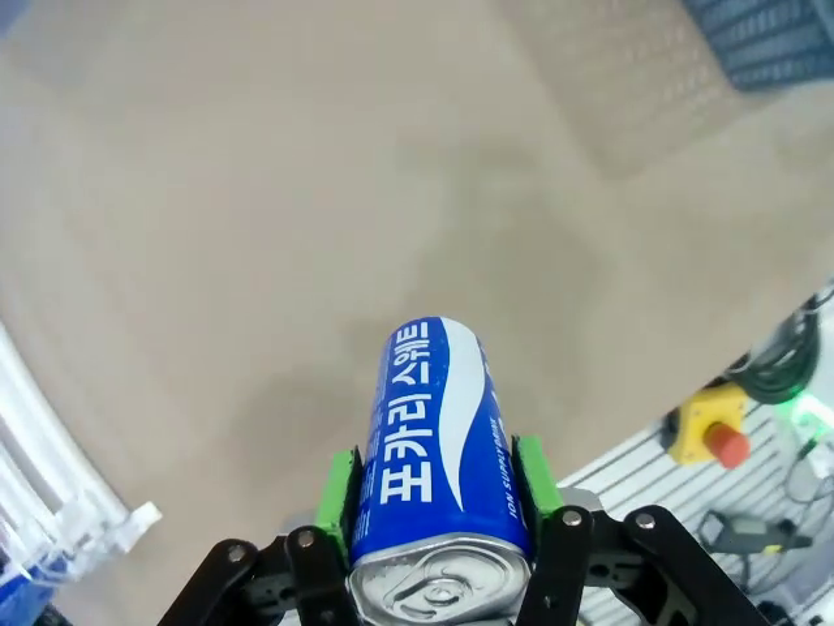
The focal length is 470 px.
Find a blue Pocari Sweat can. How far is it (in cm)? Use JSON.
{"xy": [441, 541], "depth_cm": 10.0}
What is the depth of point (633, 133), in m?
0.275
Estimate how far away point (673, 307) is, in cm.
30.3
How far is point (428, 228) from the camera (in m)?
0.288
